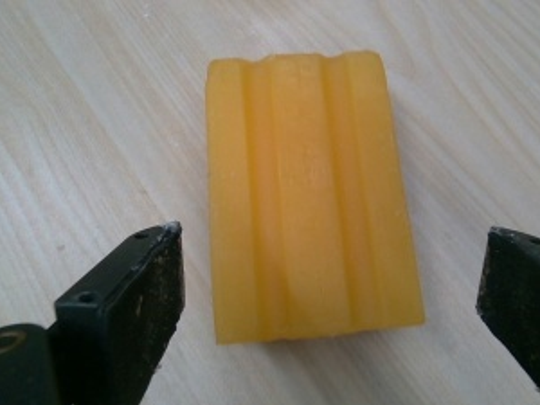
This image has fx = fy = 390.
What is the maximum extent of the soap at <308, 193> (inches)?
4.2 in
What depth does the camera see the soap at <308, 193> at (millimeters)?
140 mm
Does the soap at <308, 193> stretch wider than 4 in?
no
